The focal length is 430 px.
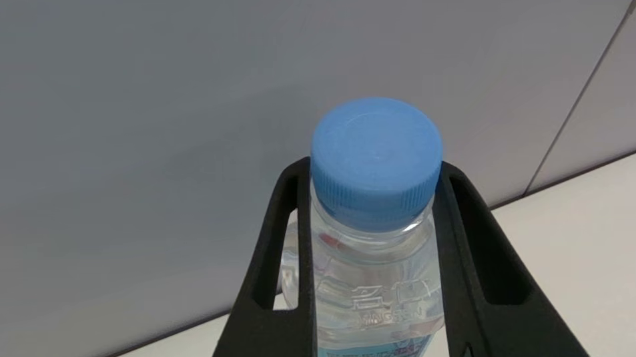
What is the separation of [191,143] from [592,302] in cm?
29.7

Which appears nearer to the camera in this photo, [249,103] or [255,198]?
[249,103]

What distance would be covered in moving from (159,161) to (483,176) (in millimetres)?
224

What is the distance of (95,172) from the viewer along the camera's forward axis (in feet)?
0.57

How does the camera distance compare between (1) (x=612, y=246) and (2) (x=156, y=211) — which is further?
(1) (x=612, y=246)

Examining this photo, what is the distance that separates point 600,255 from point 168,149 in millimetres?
324

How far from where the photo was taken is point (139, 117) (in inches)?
6.48

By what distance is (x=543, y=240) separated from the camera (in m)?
0.33

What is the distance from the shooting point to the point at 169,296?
265 millimetres

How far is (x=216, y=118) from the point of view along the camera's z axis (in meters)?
0.18

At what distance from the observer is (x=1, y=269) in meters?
0.20

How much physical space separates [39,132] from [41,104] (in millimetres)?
12

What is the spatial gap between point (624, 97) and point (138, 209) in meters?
0.33

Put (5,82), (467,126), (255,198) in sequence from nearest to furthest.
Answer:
(5,82) < (255,198) < (467,126)

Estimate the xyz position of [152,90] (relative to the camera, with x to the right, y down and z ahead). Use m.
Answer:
(-0.059, -0.031, 0.158)

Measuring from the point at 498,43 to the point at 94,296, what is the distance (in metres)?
0.25

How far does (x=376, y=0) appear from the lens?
165 millimetres

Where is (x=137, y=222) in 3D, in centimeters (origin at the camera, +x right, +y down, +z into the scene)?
(-8.4, 2.1, 20.5)

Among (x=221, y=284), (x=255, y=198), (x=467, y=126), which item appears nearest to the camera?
(x=255, y=198)

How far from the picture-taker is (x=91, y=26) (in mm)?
135

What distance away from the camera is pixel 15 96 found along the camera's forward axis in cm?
14.2

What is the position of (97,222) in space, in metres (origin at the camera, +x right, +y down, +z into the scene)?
(-0.098, 0.020, 0.196)

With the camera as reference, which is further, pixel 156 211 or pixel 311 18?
pixel 156 211
